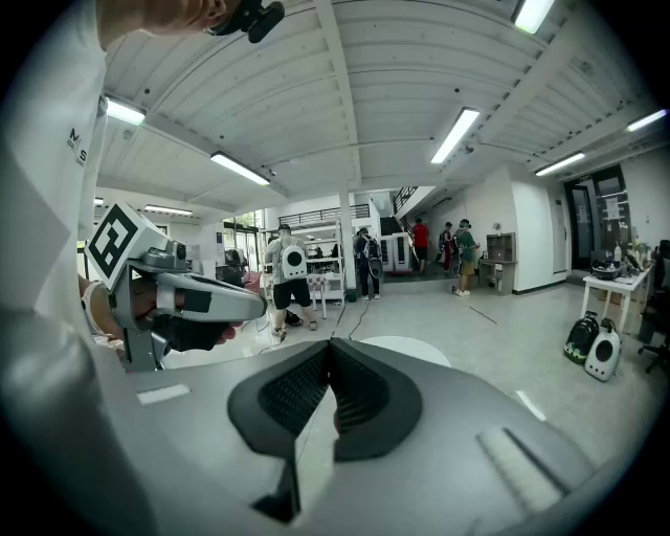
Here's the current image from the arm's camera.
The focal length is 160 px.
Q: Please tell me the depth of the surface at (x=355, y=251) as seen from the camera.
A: 138.1 inches
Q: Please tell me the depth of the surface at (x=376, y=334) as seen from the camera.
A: 77.5 inches
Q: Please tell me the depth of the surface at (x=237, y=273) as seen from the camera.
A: 130.6 inches
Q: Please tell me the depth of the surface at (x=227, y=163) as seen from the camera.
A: 63.1 inches
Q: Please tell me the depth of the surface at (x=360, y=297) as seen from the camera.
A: 140.4 inches
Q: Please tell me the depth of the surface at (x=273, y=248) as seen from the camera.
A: 77.5 inches
